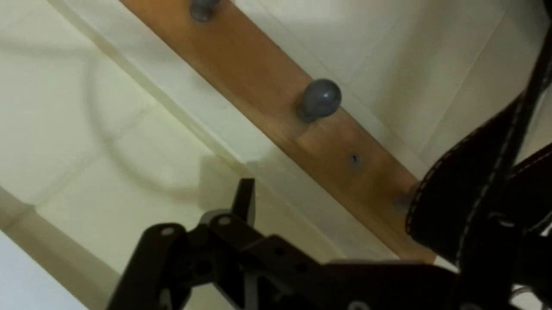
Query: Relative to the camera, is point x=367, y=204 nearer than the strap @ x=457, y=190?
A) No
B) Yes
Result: A
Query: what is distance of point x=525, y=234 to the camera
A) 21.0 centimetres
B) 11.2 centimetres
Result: B
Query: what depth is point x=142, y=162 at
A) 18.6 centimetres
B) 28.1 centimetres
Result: A
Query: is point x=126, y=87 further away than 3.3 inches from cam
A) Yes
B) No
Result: A
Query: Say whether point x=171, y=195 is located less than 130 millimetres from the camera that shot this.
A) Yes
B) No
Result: B
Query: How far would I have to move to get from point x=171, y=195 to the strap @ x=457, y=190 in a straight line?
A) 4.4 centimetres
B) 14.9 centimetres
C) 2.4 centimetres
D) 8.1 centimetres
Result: B
